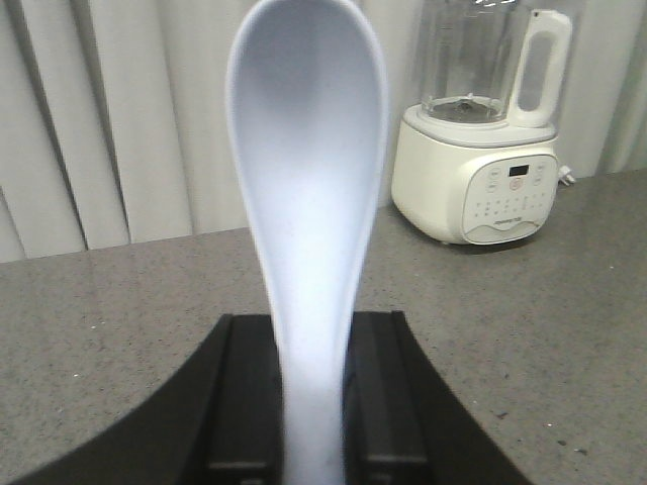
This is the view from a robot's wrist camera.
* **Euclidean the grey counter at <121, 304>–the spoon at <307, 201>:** 590 millimetres
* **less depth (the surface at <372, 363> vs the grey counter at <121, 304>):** the surface at <372, 363>
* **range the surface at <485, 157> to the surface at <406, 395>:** 617 millimetres
